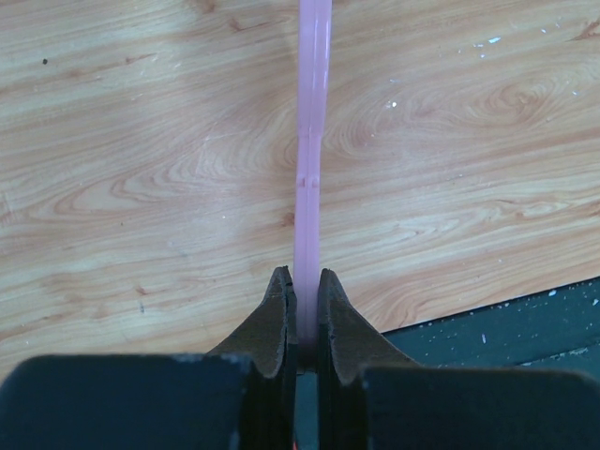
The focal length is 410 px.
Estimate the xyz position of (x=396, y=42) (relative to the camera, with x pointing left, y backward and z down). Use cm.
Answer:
(-6.9, -28.6, -13.0)

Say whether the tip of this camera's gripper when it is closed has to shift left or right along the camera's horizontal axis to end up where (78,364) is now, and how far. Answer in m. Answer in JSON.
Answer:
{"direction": "left", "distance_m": 0.022}

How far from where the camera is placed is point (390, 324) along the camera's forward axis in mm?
342

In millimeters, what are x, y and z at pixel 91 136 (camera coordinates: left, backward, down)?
(146, -288, -62)

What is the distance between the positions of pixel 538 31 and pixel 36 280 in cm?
41.9

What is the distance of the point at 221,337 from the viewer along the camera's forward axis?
334mm

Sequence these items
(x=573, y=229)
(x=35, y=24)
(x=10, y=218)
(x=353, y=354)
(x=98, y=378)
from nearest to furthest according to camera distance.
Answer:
(x=98, y=378)
(x=353, y=354)
(x=35, y=24)
(x=10, y=218)
(x=573, y=229)

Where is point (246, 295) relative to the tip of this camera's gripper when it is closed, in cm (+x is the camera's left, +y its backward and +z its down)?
(4.6, -17.7, 3.8)

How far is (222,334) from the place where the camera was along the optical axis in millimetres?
333

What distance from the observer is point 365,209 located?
0.315m

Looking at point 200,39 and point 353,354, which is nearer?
point 353,354

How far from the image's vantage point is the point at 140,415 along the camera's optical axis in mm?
31

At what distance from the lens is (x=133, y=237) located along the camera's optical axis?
0.308m

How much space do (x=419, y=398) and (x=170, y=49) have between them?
0.297m

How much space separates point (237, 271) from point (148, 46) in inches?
6.76

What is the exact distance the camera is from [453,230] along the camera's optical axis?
32.5 centimetres

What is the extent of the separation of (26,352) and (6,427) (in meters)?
0.363

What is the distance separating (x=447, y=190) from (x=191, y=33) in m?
0.219

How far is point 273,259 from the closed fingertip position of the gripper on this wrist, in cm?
17.3

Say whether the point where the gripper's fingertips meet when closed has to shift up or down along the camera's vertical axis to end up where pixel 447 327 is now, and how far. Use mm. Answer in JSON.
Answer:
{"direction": "down", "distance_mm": 70}

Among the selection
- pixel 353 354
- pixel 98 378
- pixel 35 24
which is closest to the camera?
pixel 98 378

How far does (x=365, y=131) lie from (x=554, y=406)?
11.18 inches

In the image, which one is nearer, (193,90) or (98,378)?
(98,378)

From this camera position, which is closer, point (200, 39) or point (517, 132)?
point (200, 39)

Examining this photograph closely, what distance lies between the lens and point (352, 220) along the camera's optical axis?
0.317m

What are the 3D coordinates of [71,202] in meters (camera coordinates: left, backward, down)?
(0.166, -0.299, -0.016)

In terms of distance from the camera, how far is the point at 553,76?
0.300 meters
